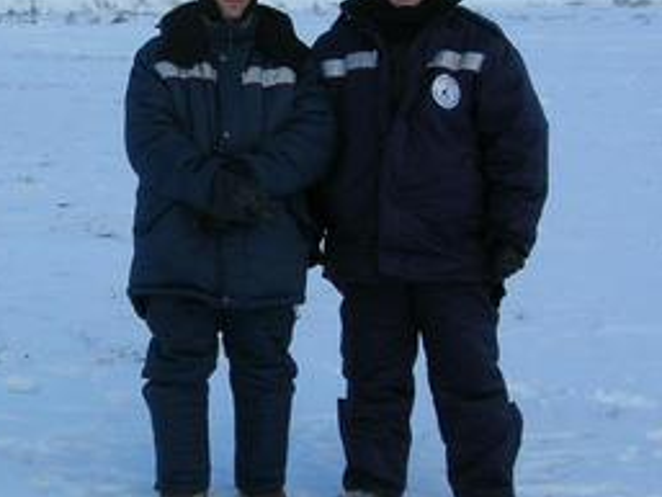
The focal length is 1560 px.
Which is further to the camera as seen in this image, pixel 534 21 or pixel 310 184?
pixel 534 21

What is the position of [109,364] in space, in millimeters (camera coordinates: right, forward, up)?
(-948, 6662, -499)

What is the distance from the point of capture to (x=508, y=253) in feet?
15.1

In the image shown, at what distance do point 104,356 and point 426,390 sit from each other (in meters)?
1.40

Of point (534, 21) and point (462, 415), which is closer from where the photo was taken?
point (462, 415)

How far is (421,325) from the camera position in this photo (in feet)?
15.9

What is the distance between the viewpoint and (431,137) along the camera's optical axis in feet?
15.2

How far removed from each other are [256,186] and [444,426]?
1008mm

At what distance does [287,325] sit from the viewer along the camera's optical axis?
4.74 m

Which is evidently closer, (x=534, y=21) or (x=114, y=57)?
(x=114, y=57)

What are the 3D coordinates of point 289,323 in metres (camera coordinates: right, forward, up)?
(-0.12, 4.74, -0.23)

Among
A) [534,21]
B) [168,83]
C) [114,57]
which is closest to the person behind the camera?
[168,83]

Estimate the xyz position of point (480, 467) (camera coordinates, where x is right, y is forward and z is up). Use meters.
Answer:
(0.45, 4.80, -0.66)

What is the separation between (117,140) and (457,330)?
1101cm

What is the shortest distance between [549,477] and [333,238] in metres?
1.17

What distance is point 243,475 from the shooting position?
4.83m

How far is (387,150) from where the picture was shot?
4.65 m

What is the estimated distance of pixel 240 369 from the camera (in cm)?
477

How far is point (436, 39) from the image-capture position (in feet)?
15.2

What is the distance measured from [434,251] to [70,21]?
41118 mm

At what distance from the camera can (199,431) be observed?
4.75 metres

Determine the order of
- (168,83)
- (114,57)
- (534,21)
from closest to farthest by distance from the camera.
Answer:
(168,83) → (114,57) → (534,21)

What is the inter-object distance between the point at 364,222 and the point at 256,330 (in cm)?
46
